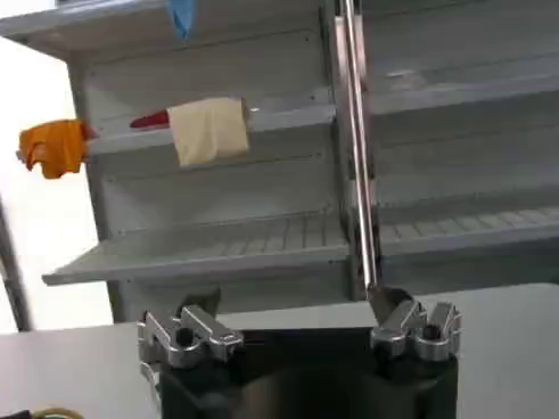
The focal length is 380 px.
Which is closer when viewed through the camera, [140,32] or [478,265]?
[140,32]

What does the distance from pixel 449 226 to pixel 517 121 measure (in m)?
0.517

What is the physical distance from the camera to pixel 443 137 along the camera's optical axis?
1.297 m

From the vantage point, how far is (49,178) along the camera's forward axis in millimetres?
1071

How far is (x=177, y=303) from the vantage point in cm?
148.3

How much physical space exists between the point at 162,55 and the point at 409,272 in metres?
1.179

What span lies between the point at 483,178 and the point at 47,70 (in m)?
1.804

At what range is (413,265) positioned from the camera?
135.4 cm

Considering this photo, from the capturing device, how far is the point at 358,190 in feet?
2.803

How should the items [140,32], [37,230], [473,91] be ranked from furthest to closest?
1. [37,230]
2. [140,32]
3. [473,91]

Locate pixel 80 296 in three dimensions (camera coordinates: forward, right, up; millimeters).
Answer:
(1825, -964, -422)

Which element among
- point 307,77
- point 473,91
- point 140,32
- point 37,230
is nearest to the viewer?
point 473,91

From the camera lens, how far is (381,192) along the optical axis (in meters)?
1.356

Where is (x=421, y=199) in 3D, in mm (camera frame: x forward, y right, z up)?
(1349, 513, 34)

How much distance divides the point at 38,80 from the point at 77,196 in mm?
521

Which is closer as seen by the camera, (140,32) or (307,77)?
(140,32)

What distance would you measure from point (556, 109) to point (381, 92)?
0.579 metres

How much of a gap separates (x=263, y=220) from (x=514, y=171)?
90.2 centimetres

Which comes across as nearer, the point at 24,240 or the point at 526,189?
the point at 526,189

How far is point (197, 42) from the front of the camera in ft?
4.323

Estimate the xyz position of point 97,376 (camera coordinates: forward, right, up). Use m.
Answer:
(0.464, -0.226, -0.207)

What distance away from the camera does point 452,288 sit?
1.362 m

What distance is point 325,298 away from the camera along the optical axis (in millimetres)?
1414
